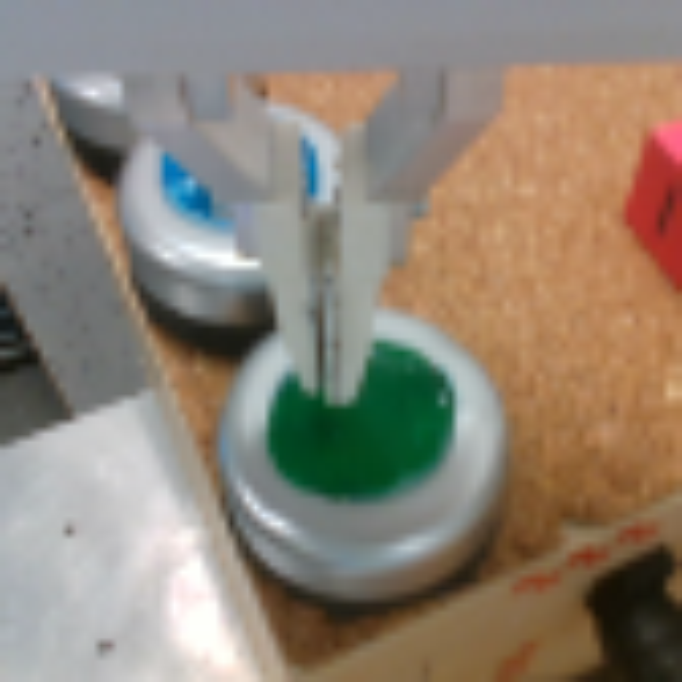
**Question:** Distance of the point at (182,572) from the lens? (Unit: inches)
**Answer:** 23.2 in

**Question:** If you measured from the camera, how much farther would the point at (166,239) be than the point at (353,458)? (Unit: inches)
**Answer:** 1.8 in

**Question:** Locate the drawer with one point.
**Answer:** Not in the image

**Question:** Report the depth value at the red block seen at (661,174). (Unit: inches)
**Answer:** 9.4 in

